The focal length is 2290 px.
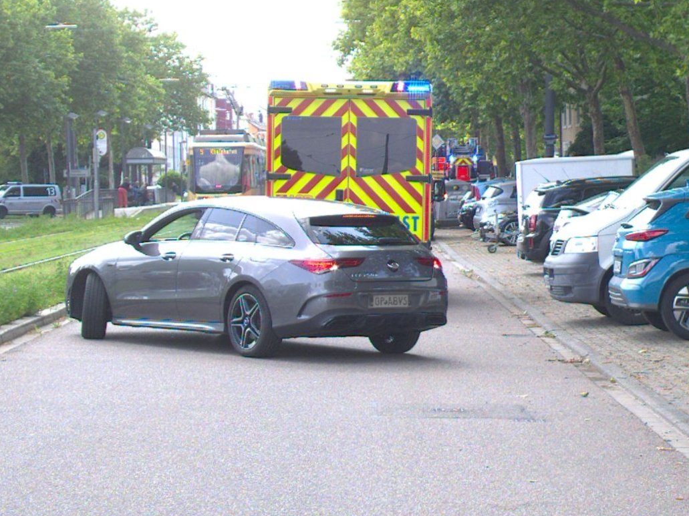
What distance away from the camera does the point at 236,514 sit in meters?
10.8

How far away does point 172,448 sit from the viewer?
13.5m

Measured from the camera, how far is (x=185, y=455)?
43.0 feet

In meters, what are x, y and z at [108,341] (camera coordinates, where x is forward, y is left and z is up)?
(22.29, 2.28, -0.80)

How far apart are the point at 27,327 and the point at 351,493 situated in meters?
11.4

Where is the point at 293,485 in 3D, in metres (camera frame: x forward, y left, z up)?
(11.92, 0.27, -1.17)

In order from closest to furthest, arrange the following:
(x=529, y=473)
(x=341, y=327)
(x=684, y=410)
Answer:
1. (x=529, y=473)
2. (x=684, y=410)
3. (x=341, y=327)

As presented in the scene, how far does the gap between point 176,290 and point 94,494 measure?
10525mm

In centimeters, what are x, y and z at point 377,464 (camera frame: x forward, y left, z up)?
(1284, -19, -115)

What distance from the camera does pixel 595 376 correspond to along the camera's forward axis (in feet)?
63.4

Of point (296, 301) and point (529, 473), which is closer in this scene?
point (529, 473)

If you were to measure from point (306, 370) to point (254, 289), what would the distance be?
5.73 ft

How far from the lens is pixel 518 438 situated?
14.2 metres

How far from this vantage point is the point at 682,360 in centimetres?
2025

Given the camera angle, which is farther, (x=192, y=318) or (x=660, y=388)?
(x=192, y=318)

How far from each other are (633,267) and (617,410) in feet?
23.9

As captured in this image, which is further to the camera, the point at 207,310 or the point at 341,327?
the point at 207,310

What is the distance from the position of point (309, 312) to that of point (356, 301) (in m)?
0.44

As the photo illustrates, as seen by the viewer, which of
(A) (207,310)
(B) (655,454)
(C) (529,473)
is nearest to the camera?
(C) (529,473)

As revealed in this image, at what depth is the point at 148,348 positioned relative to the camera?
21.3 metres

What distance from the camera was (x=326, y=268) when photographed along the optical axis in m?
20.2

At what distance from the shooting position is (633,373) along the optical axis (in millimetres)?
19121

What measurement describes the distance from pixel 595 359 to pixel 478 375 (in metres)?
2.18
